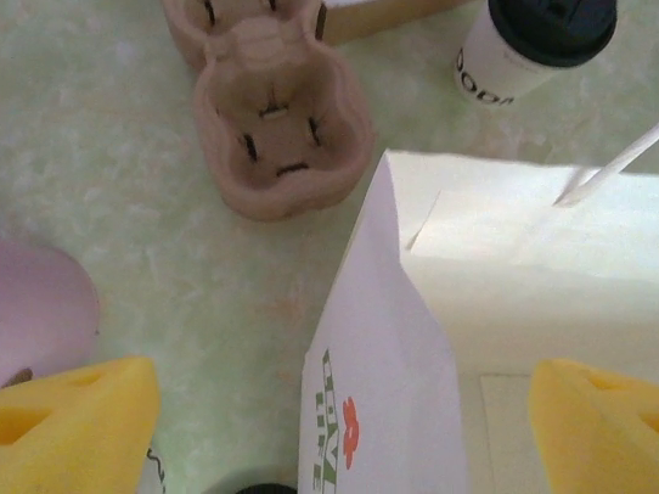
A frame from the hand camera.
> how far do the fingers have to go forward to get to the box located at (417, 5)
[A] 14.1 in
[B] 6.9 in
A
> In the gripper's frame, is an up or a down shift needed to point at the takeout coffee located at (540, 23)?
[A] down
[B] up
B
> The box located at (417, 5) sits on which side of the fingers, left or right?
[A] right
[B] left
A
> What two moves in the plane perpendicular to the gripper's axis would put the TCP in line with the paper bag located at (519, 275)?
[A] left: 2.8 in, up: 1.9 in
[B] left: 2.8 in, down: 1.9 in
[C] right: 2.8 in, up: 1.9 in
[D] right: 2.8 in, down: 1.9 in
D
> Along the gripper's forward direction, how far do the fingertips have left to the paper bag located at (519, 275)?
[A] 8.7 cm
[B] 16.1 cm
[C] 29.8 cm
A
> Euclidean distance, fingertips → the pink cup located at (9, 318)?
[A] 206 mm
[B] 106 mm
A
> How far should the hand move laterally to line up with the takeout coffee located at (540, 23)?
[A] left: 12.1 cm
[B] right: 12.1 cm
B
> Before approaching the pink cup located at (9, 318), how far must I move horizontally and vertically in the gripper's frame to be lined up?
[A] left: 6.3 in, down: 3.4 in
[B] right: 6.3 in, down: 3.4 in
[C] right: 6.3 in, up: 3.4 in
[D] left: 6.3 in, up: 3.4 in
A
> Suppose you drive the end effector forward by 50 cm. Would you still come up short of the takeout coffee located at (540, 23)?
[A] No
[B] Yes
A
